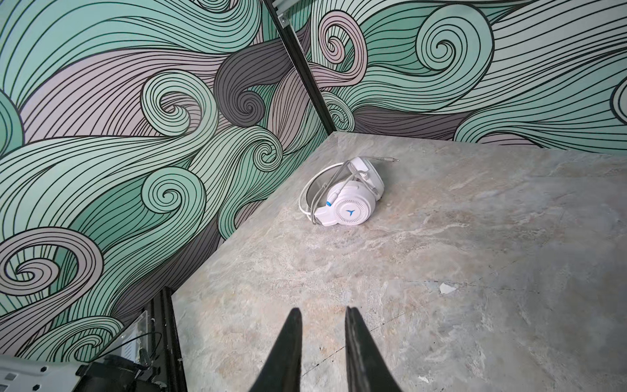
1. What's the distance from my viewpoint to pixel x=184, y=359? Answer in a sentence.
The depth is 45.2 cm.
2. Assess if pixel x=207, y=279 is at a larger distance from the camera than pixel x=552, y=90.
Yes.
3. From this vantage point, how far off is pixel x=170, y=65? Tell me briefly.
54.7 cm or so.
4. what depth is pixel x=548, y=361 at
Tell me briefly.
Somewhere near 23.5 cm.
